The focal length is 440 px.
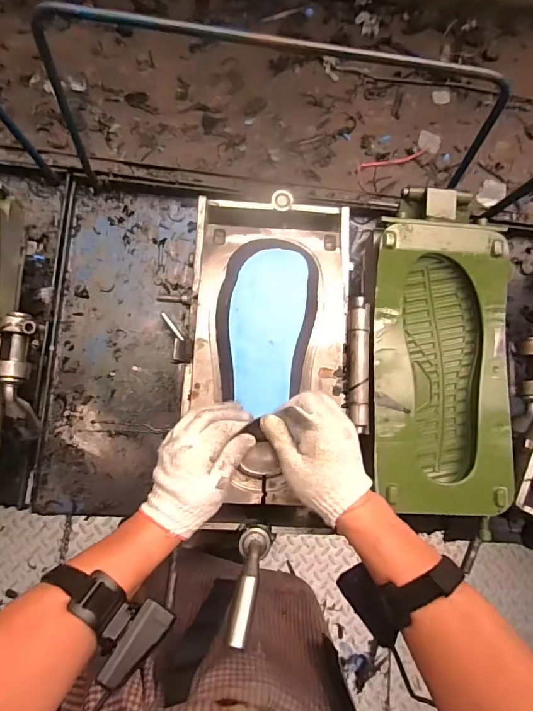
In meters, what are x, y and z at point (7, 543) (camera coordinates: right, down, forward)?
(-0.776, 0.563, 1.304)

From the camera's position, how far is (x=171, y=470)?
1.386 ft

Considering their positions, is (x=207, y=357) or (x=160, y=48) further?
(x=160, y=48)

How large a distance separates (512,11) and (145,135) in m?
0.89

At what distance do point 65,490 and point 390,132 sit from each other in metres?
0.88

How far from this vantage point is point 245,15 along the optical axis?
0.95 meters

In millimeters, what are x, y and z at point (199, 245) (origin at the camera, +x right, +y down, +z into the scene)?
(-84, -137, 543)

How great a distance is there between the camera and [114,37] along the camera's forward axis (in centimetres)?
90.7

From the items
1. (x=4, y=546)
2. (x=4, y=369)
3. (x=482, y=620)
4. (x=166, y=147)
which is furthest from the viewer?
(x=4, y=546)

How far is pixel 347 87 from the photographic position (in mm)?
906

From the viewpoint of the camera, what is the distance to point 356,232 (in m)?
0.74

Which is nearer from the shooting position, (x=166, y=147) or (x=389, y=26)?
(x=166, y=147)

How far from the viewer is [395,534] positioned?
1.326 ft

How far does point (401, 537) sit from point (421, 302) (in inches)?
12.00

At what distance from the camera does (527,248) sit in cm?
79.6

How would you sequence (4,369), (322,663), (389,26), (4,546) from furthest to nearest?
1. (4,546)
2. (389,26)
3. (322,663)
4. (4,369)

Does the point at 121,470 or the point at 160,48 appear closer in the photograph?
the point at 121,470

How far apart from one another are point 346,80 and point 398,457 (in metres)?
0.80

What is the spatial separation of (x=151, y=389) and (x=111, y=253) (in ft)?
0.74

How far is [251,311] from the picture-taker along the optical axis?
0.49 metres

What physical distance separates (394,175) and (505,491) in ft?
2.01

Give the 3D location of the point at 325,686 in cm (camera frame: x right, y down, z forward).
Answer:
(7.1, 40.1, 52.9)

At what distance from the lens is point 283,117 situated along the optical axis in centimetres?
86.6
